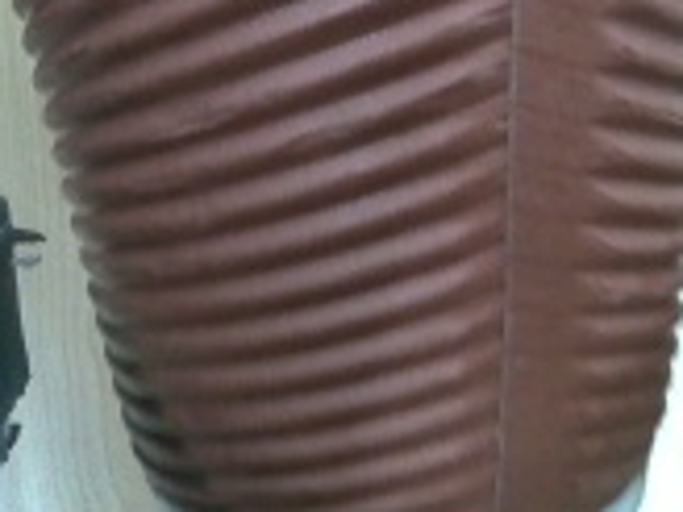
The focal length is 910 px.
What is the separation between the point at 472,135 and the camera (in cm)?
6.1

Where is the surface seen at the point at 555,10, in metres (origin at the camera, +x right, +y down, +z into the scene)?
(0.014, -0.016, 0.060)

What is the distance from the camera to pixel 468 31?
2.30 inches

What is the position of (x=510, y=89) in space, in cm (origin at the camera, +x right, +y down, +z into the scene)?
(1.1, -1.1, 6.0)

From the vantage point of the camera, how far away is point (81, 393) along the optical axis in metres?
0.195

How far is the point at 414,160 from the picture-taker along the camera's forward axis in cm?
6.3

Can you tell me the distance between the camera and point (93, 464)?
7.34 inches

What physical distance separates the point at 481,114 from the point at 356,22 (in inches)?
0.41

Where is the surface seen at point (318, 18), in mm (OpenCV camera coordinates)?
(-1, -15, 58)

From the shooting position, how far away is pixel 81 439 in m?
0.189

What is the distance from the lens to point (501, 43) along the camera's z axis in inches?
2.33

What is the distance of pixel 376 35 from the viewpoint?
2.29 inches

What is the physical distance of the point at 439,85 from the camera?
5.9 cm

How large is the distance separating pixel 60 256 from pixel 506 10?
174mm
